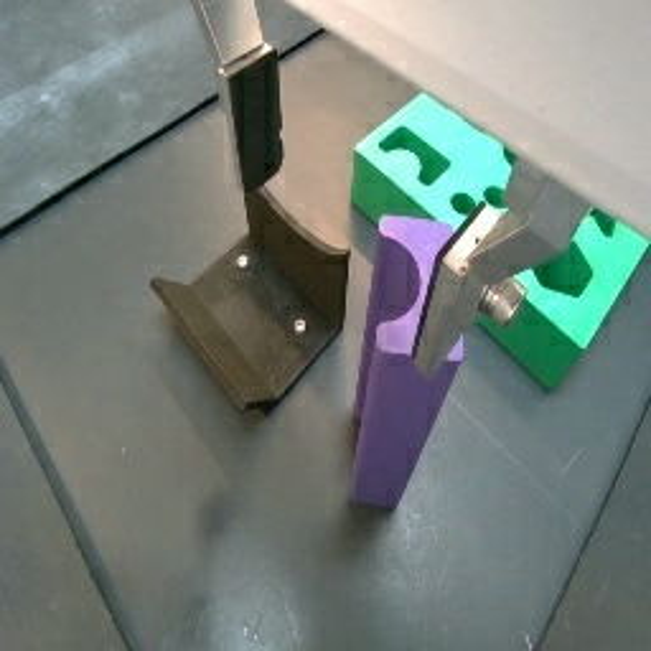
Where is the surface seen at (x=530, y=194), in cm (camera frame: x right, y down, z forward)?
(4.7, -2.2, 8.8)

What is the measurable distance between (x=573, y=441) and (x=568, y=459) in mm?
13

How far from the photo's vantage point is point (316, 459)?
293mm

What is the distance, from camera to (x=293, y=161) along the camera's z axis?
438 mm

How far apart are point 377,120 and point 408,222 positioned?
0.32 m

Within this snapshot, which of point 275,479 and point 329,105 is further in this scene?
point 329,105

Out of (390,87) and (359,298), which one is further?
(390,87)

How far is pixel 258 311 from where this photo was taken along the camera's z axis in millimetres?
341

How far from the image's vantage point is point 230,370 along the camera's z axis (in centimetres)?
29.0

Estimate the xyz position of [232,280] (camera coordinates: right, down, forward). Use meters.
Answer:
(-0.076, -0.030, 0.355)

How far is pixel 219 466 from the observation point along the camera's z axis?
29.0cm

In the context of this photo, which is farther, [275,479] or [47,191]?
[47,191]

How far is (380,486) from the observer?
0.834ft

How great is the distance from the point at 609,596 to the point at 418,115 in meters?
0.33

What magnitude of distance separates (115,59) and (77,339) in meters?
0.34

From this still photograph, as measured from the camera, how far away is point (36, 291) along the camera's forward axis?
0.36 metres

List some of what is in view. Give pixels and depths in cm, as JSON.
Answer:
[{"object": "dark counter", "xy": [153, 512], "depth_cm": 27.5}]

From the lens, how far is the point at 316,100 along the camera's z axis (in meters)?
0.49
